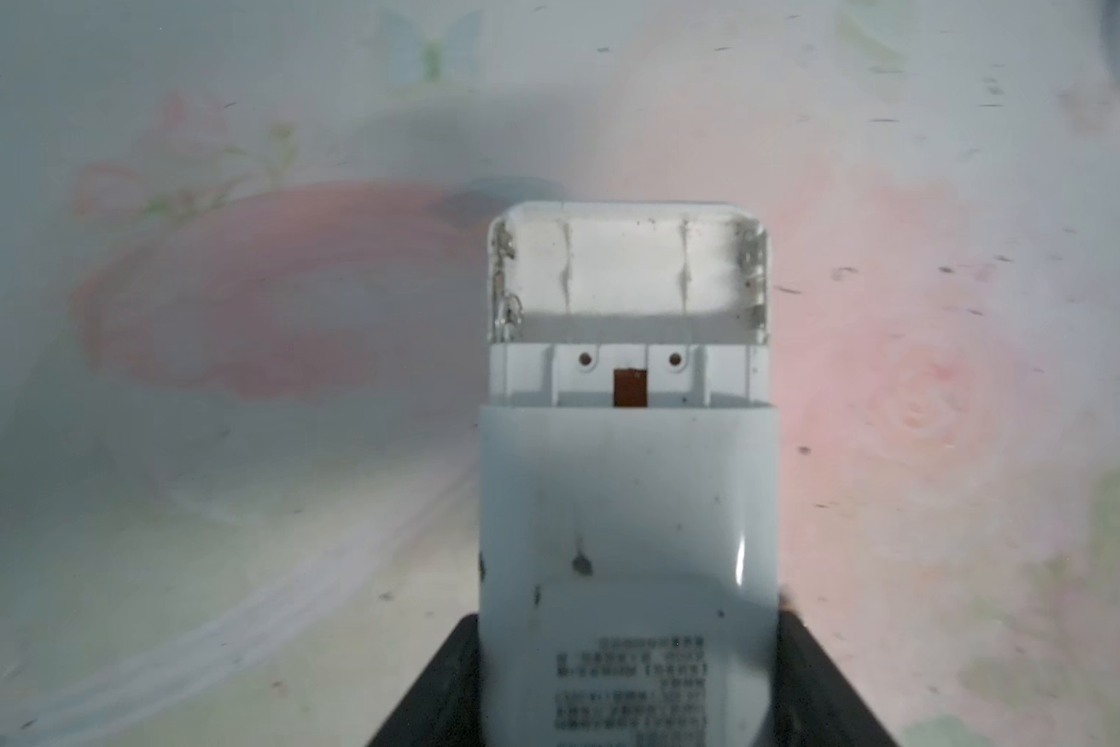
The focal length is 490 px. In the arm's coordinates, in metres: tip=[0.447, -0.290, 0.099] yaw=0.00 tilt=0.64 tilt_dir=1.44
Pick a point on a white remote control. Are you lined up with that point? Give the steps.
White remote control: pixel (629, 478)
Spot straight below the gripper: (619, 634)
Offset right in the picture ≈ 0.000 m
Offset up in the picture ≈ 0.028 m
Picture right, in the arm's axes = (cos(yaw), sin(yaw)) = (cos(0.00), sin(0.00)) = (1.000, 0.000)
Picture up, in the arm's axes = (-sin(yaw), cos(yaw)) = (0.000, 1.000)
Move = offset right × picture right + offset up × picture up = 0.000 × (1.000, 0.000) + 0.028 × (0.000, 1.000) = (0.000, 0.028) m
Goal = tip + move = (0.447, -0.290) + (0.000, 0.028) = (0.447, -0.262) m
Length of the move = √(0.000² + 0.028²) = 0.028 m
Lined up (within 0.02 m)? 0.028 ≥ 0.02, so no
